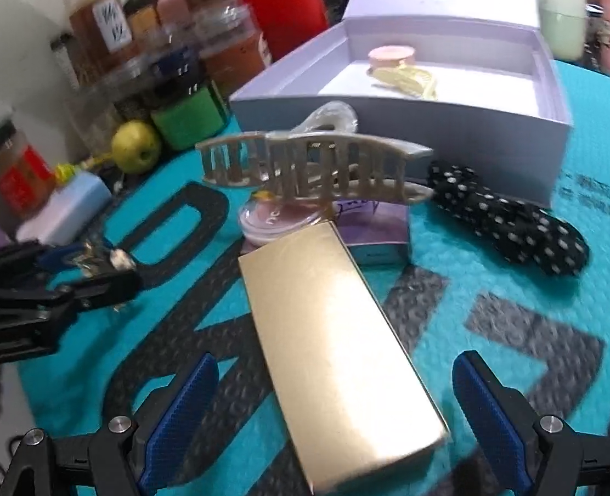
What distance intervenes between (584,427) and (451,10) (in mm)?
379

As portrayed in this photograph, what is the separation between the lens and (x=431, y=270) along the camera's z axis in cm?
15.7

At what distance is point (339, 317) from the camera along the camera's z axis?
113 mm

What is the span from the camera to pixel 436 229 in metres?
0.173

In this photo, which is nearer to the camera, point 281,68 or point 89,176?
point 281,68

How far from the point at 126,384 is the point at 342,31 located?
391 millimetres

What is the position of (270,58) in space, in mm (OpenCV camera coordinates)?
(-42, -208, 331)

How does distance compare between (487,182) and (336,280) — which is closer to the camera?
(336,280)

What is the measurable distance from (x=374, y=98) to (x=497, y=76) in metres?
0.211

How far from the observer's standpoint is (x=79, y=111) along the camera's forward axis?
31.9cm

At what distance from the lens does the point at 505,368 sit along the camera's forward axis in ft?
0.380

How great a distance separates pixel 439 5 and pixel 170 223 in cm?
34.8

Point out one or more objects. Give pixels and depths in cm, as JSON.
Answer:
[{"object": "open lilac cardboard box", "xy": [397, 115], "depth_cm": 17.2}]

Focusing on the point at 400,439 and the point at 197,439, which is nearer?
the point at 400,439

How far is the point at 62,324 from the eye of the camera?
0.127 m

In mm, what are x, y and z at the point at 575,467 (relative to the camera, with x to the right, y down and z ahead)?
(59, 49, 44)

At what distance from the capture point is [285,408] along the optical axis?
9.8cm

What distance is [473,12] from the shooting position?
25.9 centimetres
